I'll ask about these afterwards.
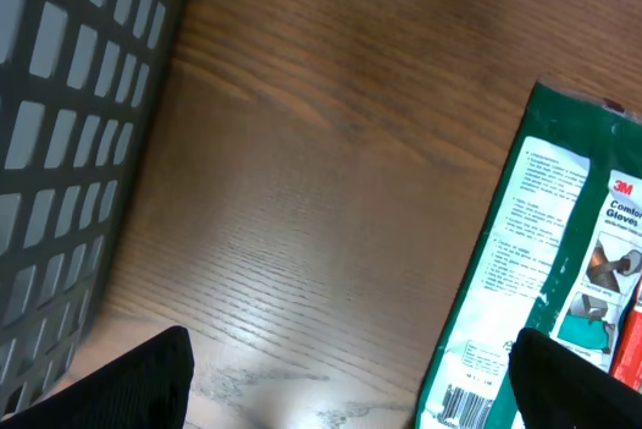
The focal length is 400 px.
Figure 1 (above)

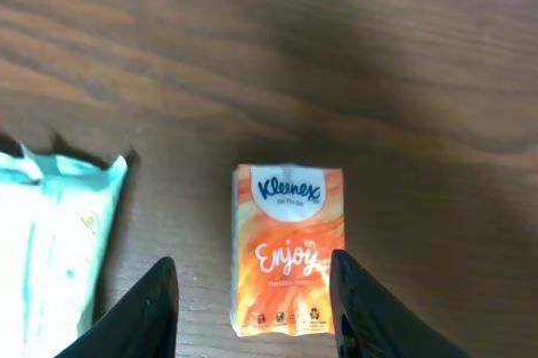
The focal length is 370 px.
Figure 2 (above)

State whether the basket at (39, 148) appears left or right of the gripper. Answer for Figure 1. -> left
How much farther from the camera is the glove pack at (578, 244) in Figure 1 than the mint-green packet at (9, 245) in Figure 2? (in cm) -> 14.3 cm
